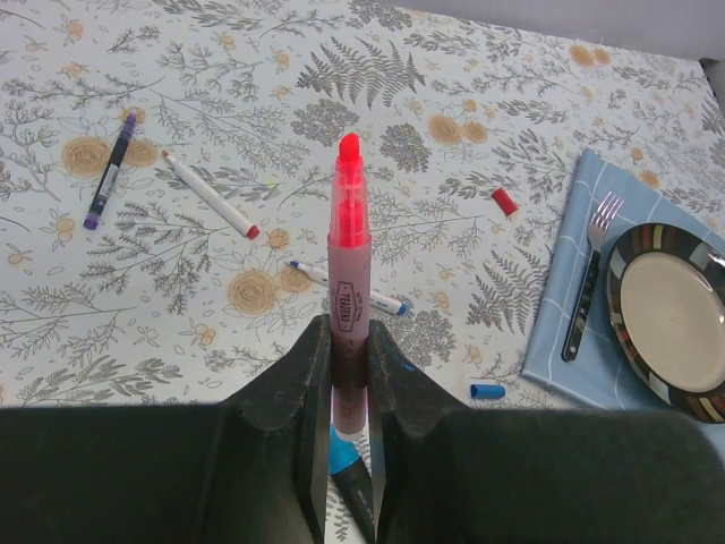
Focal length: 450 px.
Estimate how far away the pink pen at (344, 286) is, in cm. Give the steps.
True size ~ 1.0 cm
Edges: (330, 286), (369, 286)
Size in pixels = 369 - 330 = 39 px
Depth = focal length * true size / size in pixels = 450 * 1.0 / 39 = 11.5 cm
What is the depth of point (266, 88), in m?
0.451
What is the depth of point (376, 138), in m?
0.471
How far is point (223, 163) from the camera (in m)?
0.410
